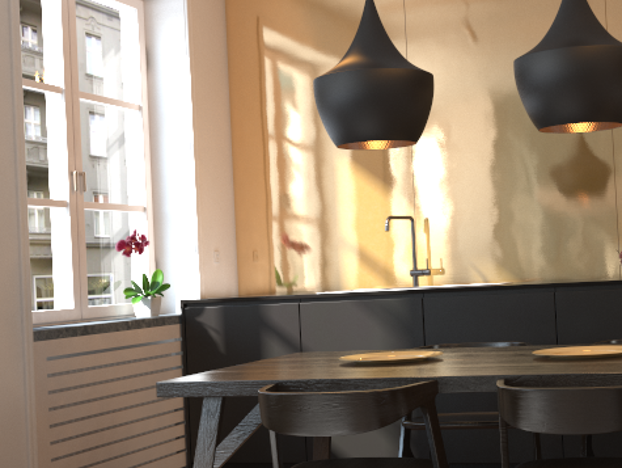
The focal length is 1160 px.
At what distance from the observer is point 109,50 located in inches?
2131

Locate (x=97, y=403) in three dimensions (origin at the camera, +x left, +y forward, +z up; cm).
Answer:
(93, 520, -74)

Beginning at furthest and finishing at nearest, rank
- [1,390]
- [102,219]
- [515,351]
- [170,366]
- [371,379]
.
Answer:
[102,219], [170,366], [1,390], [515,351], [371,379]

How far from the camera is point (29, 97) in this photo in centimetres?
5067

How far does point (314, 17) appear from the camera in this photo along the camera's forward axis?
21.0 ft

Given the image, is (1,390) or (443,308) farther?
(443,308)

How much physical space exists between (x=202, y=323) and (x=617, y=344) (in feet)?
7.96

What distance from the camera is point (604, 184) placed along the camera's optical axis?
228 inches

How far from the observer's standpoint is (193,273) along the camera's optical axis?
614cm

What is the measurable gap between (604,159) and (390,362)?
8.12 feet

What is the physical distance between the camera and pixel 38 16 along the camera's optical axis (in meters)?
51.5

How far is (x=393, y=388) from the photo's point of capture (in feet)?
10.1

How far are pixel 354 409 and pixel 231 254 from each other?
3517 mm

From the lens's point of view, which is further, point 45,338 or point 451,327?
point 451,327

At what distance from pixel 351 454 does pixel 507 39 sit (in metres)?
2.27

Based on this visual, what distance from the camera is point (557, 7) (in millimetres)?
5893

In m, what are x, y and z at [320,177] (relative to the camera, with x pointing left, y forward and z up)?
(-0.05, 6.39, 0.31)

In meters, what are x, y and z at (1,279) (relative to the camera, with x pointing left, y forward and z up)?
(1.20, 4.66, -0.18)

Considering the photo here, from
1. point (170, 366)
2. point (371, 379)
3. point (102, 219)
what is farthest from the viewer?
point (102, 219)

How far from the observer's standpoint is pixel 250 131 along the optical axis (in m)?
6.55

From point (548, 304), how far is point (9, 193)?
2.36 metres

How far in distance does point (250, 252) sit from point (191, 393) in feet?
9.90

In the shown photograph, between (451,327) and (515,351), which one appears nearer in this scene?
(515,351)
